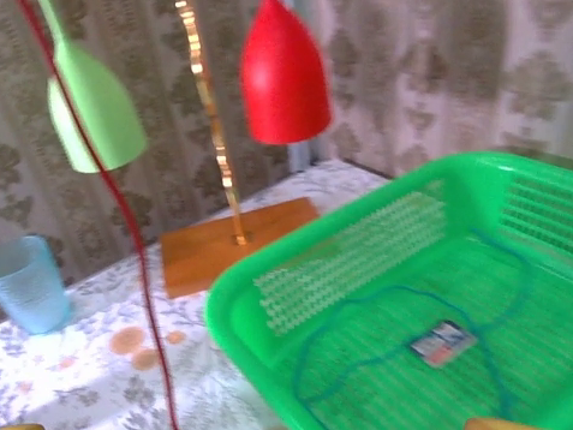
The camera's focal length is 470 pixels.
Find the true width of the small tag. [m] Number only. -> 0.034
Depth reading at the green basket located at x=506, y=248, in m? Number only. -> 0.512
Please give distance of the small tag located at x=447, y=339 from the green basket located at x=506, y=248. [m] Number only. -> 0.155
